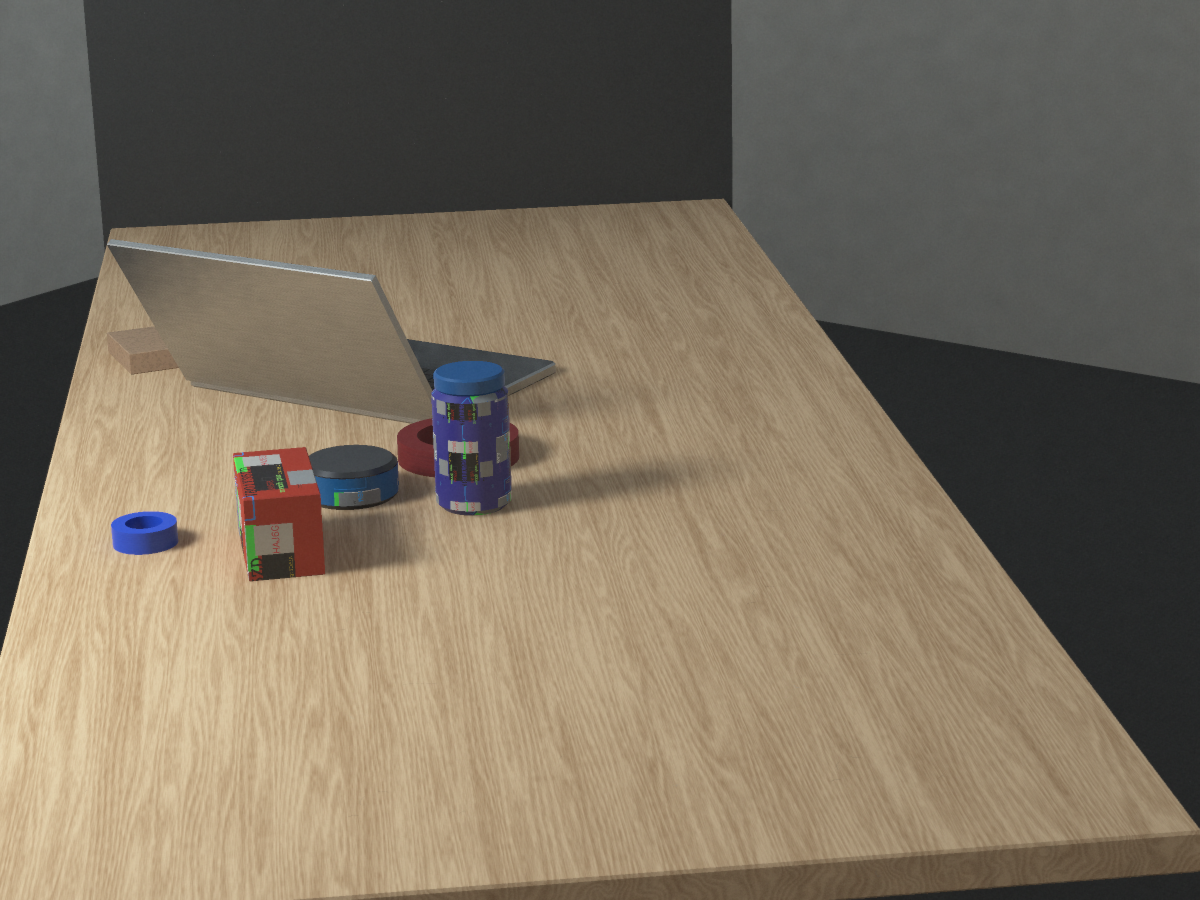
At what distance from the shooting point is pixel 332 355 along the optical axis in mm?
2452

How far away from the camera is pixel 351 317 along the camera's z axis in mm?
2386

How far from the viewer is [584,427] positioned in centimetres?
245.9

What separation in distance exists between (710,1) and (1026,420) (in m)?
2.22

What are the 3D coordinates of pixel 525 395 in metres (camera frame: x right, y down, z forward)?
(-0.075, -0.055, 2.561)

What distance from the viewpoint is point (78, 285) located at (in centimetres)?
653.8

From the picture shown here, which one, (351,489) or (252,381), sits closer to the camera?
(351,489)

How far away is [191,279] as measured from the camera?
2460 millimetres

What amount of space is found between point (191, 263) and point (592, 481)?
0.45m

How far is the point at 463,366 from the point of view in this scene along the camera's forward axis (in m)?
2.23

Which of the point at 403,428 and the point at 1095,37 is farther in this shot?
the point at 1095,37

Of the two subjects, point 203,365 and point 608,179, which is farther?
point 608,179

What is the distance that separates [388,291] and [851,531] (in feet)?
3.10

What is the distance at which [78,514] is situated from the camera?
7.397ft

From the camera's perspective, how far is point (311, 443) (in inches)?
95.68

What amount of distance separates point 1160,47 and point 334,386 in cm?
331.3

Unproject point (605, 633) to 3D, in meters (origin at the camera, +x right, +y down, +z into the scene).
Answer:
(0.004, 0.141, 1.970)
